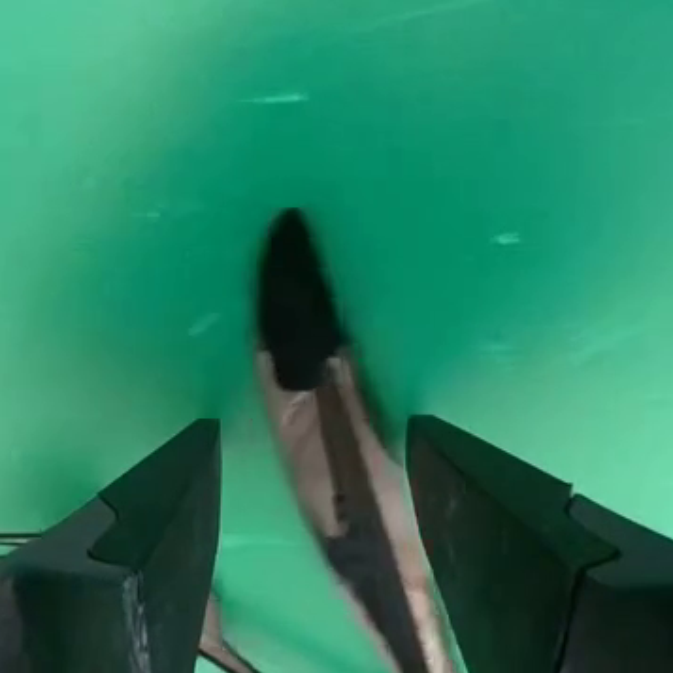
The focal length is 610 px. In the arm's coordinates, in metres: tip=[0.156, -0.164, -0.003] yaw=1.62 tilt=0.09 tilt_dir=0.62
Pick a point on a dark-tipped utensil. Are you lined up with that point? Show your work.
Dark-tipped utensil: pixel (296, 306)
Where the gripper would land: (311, 437)
Gap right in the image ~ -0.003 m
Gap up in the image ~ 0.025 m
Image right, in the arm's axes = (cos(yaw), sin(yaw)) = (cos(1.62), sin(1.62)) = (-0.049, 0.999)
Image up, in the arm's axes = (-sin(yaw), cos(yaw)) = (-0.999, -0.049)
Move = gap right * image right + gap up * image up = -0.003 * (-0.049, 0.999) + 0.025 * (-0.999, -0.049) = (-0.025, -0.004) m
New position = tip + move = (0.156, -0.164) + (-0.025, -0.004) = (0.131, -0.168) m
Distance to move = sqrt((-0.025)**2 + (-0.004)**2) = 0.025 m
Lined up (within 0.02 m)? 0.025 >= 0.02, so no
